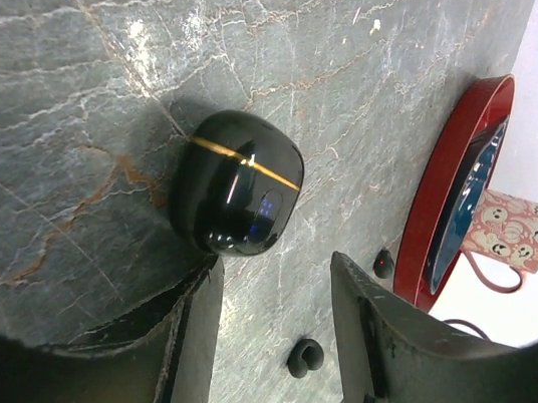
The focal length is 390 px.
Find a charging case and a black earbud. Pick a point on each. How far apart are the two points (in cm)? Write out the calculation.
Charging case: at (237, 182), depth ≈ 11.0 cm
Black earbud: at (306, 356), depth ≈ 25.4 cm
Difference in the image plane ≈ 10.6 cm
Depth difference = 25.4 - 11.0 = 14.4 cm
Distance = √(difference in the image plane² + depth difference²) = √(10.6² + 14.4²) = 17.9 cm
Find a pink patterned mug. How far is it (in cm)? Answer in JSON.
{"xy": [511, 231], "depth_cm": 47.8}
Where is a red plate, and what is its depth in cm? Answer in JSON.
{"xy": [485, 104], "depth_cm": 35.3}
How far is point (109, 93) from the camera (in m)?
0.095
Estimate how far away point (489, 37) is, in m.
0.393
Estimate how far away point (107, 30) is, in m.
0.089
